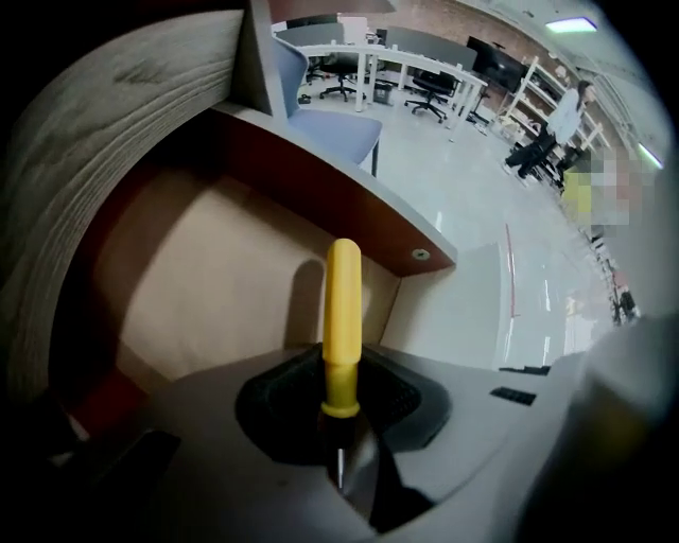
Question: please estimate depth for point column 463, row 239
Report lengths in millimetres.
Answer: 846

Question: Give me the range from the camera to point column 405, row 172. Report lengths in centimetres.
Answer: 103.6

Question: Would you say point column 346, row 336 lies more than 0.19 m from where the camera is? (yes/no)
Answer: No.

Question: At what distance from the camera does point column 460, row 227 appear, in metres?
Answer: 0.876

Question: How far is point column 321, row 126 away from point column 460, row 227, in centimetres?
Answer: 98.2

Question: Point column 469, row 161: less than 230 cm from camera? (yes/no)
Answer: Yes.

